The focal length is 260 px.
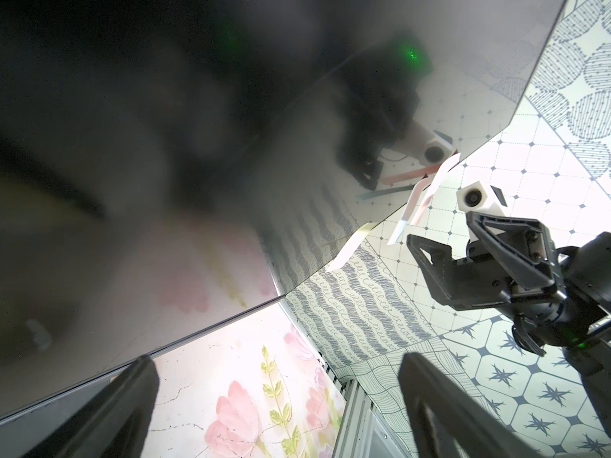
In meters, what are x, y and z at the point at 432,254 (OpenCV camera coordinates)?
(0.146, 0.027, 0.319)

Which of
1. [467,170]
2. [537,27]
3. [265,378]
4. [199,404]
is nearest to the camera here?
[537,27]

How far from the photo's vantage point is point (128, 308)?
0.123 metres

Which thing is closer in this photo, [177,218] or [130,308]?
[177,218]

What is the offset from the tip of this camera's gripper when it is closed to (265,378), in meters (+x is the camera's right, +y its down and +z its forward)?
(-0.073, 0.237, 0.429)

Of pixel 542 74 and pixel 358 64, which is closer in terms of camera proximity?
pixel 358 64

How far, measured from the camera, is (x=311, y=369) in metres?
0.627

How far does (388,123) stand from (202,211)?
8.7 centimetres

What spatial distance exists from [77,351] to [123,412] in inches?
3.61

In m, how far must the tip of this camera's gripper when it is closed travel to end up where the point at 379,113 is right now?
0.100

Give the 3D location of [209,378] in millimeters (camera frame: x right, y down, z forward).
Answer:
(-170, 245, 440)

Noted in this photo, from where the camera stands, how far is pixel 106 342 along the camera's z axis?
144 mm

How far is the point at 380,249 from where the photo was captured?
59.0cm

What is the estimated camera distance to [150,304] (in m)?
0.134

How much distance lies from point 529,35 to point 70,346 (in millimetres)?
265

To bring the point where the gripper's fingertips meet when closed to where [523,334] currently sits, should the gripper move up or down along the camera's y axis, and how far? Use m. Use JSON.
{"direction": "down", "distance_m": 0.061}

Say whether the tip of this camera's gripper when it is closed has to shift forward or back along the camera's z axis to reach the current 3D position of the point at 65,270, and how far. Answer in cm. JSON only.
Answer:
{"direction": "back", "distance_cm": 2.2}

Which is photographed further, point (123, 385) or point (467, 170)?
point (467, 170)

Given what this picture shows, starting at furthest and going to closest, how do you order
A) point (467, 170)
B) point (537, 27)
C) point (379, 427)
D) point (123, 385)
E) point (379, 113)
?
point (379, 427)
point (467, 170)
point (537, 27)
point (379, 113)
point (123, 385)

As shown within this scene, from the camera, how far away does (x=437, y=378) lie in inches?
3.28

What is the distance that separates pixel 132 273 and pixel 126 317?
5.1 centimetres

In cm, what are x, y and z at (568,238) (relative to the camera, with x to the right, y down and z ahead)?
(41.8, 1.4, 45.7)

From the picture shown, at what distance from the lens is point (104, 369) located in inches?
7.43

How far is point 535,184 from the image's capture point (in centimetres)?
45.2

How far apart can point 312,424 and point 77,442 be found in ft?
1.993

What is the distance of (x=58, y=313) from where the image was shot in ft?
0.295

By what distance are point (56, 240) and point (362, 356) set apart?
2.411 feet
